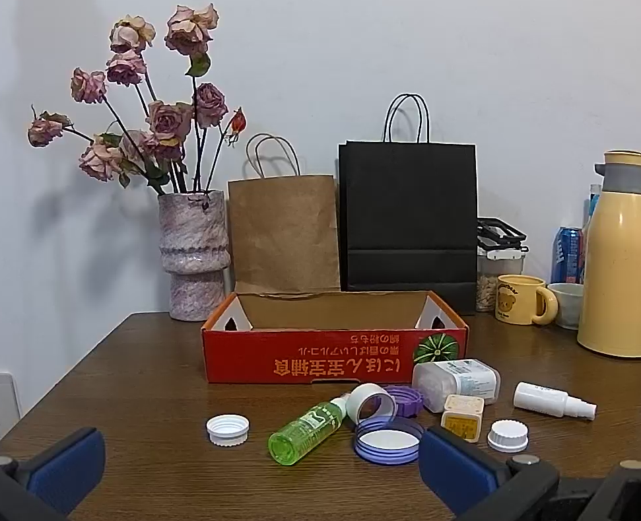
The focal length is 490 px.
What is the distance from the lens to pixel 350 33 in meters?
0.953

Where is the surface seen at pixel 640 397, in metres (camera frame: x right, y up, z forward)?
(0.417, -0.161, 0.517)

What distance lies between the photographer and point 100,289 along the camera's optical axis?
986mm

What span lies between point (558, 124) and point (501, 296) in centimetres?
45.6

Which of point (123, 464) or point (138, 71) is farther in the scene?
point (138, 71)

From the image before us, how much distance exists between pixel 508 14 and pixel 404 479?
1.017 m

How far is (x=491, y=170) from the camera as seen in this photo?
101.7 cm

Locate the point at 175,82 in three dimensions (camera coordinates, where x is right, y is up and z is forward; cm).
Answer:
(-28.8, 37.2, 93.9)

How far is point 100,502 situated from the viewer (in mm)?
335

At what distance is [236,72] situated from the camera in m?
0.947

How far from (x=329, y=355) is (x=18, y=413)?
0.888 meters

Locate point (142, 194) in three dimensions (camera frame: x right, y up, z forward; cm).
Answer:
(-36.4, 14.2, 96.7)

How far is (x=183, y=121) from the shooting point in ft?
2.507

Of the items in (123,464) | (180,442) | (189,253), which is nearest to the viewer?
(123,464)

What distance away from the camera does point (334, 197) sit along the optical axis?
3.116 ft

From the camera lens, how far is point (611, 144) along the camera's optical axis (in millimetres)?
1032

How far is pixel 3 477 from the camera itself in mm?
72

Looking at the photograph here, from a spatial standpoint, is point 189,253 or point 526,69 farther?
point 526,69

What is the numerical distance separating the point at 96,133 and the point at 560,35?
1.071m

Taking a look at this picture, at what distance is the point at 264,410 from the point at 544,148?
86.6 cm

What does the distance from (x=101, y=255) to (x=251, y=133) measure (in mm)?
407

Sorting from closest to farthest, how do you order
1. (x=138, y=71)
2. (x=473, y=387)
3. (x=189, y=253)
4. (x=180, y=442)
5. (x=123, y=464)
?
(x=123, y=464) < (x=180, y=442) < (x=473, y=387) < (x=138, y=71) < (x=189, y=253)

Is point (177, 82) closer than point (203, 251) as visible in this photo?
No
